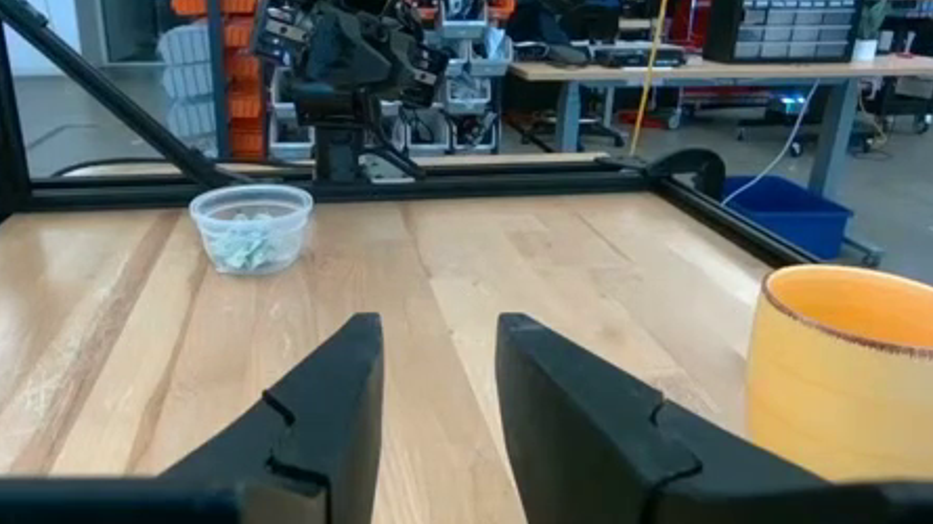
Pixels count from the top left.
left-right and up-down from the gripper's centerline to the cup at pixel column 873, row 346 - right: 18.8 centimeters, then down: 8.3 centimeters
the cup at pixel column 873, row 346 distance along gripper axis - 13.6 centimeters
